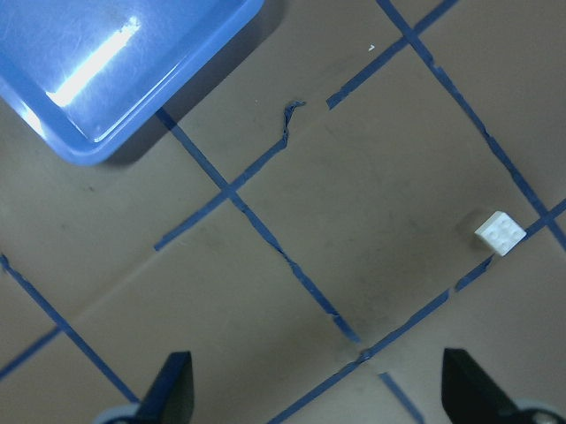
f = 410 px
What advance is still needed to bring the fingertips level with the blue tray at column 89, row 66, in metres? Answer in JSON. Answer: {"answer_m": 0.269}
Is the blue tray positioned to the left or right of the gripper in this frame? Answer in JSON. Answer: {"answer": "left"}
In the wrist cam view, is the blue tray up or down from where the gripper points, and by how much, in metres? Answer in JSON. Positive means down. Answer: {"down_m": -0.181}
